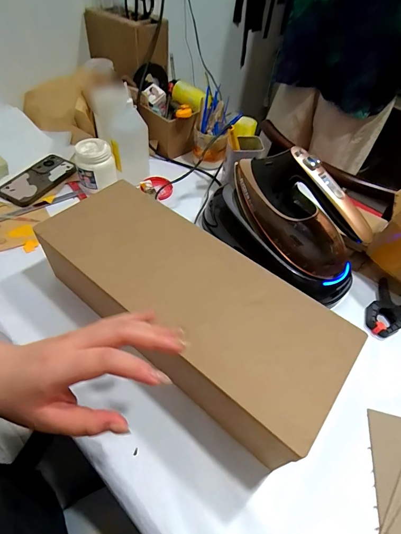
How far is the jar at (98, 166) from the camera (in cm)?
65.0
